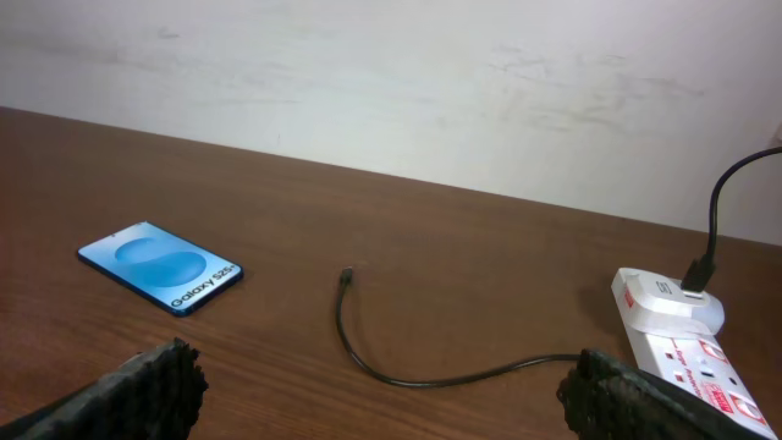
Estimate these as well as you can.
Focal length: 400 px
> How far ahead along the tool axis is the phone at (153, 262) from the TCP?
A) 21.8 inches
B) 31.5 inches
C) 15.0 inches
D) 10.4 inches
D
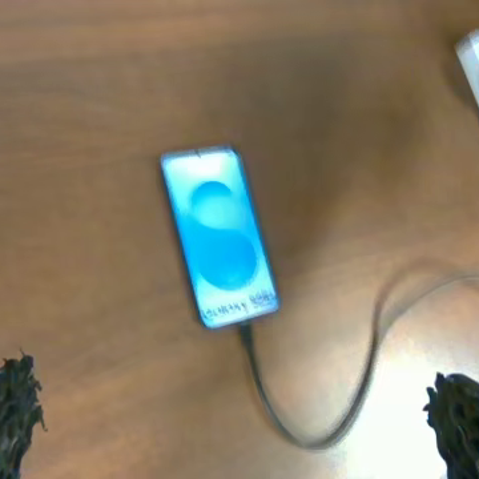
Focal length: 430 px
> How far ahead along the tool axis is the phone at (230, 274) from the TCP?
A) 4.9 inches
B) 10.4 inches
B
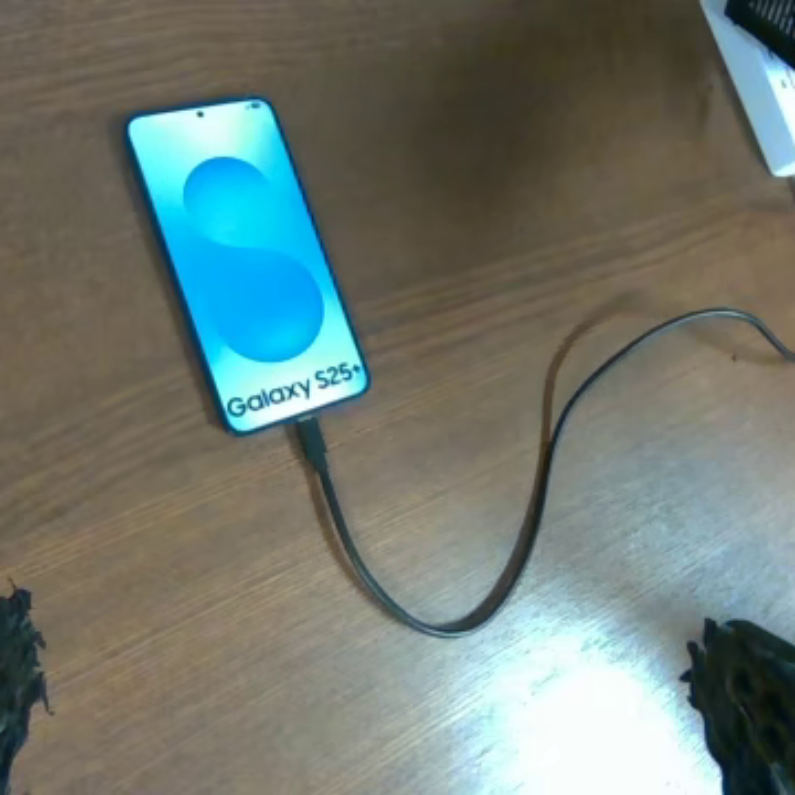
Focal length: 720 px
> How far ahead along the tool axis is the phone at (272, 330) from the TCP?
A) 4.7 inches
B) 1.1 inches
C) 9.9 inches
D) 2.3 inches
C
